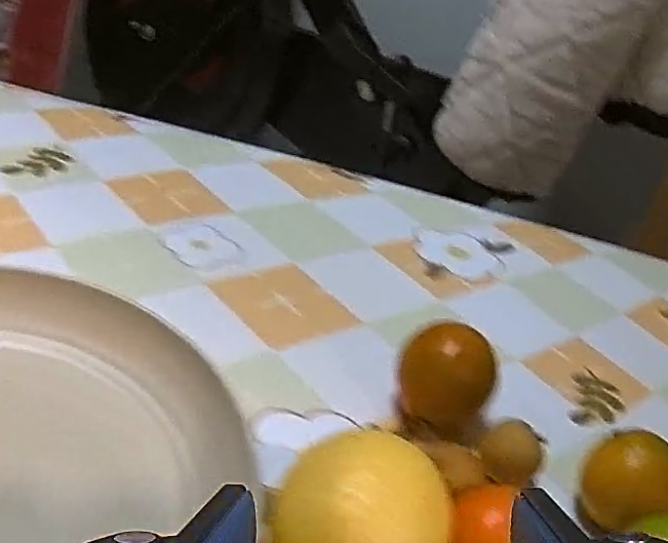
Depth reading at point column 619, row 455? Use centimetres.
Approx. 28 cm
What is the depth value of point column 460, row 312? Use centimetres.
Approx. 40 cm
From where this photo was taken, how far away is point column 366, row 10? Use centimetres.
Approx. 141 cm
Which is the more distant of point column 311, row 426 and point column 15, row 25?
Point column 15, row 25
